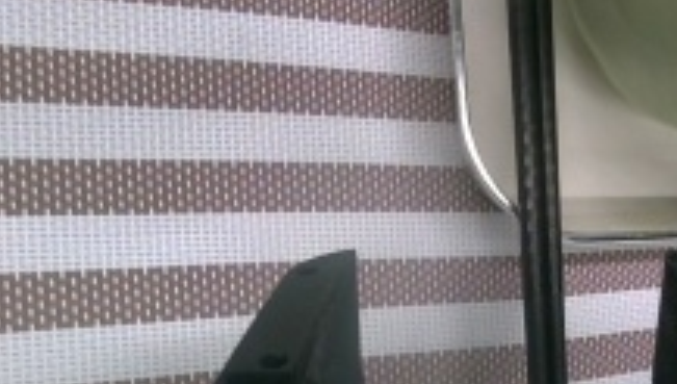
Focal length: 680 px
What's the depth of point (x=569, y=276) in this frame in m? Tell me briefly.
0.172 meters from the camera.
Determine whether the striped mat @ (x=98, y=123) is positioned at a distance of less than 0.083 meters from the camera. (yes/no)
No.
